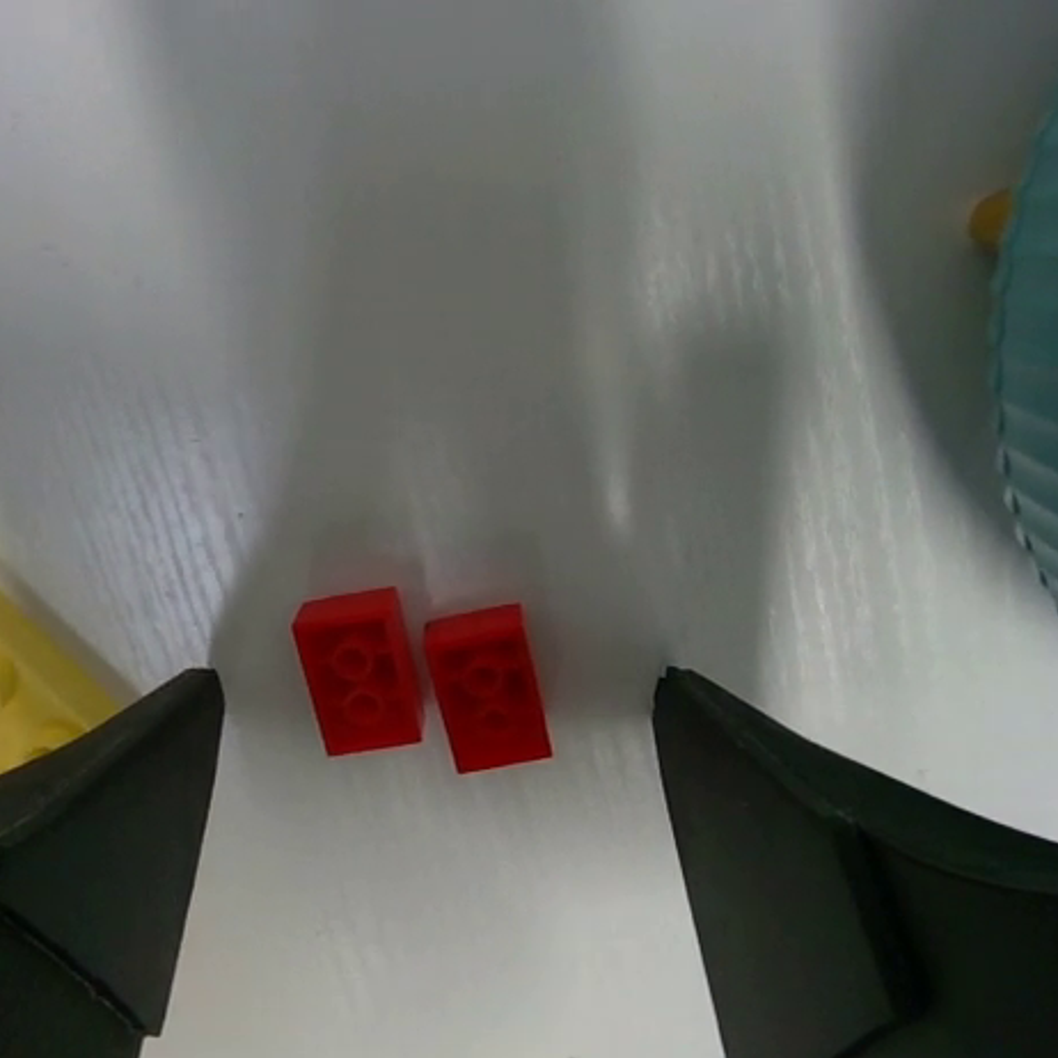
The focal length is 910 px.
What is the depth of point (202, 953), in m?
0.17
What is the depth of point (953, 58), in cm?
11.7
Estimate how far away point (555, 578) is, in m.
0.14
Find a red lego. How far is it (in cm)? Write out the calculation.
Position in the image: (477, 653)
Edges: (469, 614), (503, 766)
Size in the image = sqrt((503 - 469)**2 + (766 - 614)**2) = 156 px
Physical size ~ 2.6 cm
Distance = focal length * physical size / size in the image = 910 * 2.6 / 156 = 15.2 cm
